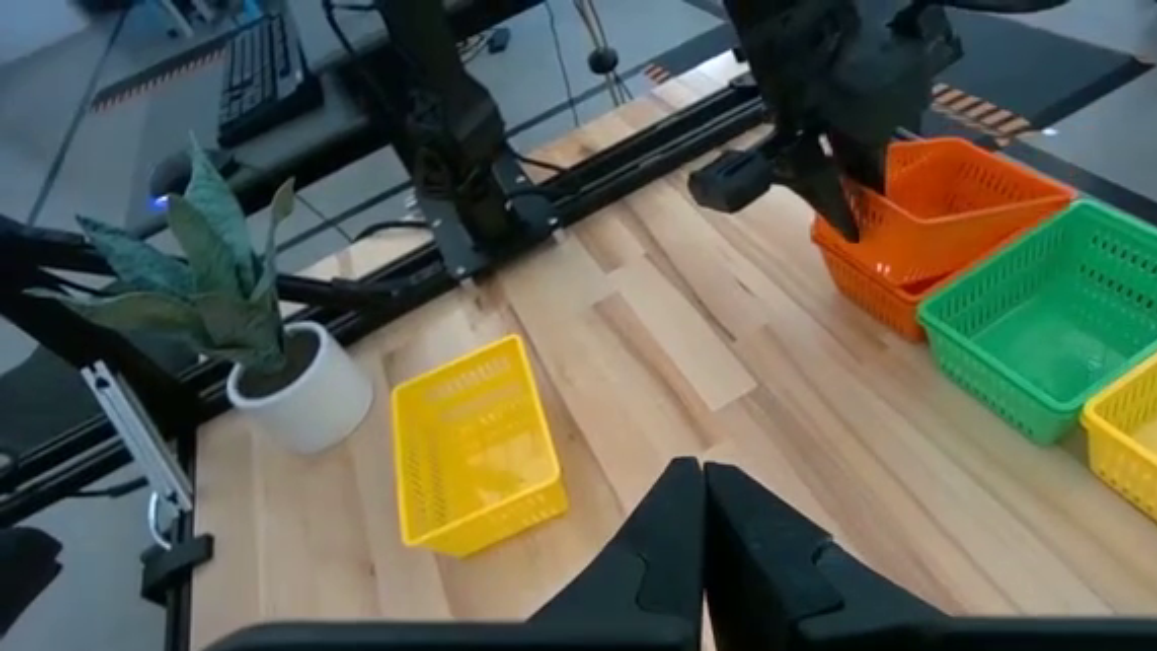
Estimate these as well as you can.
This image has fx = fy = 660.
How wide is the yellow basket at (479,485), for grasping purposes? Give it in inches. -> Around 4.7 inches across.
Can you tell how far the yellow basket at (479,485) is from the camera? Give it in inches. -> The camera is 20.2 inches from the yellow basket at (479,485).
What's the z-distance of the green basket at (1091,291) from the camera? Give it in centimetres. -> Approximately 46.9 centimetres.
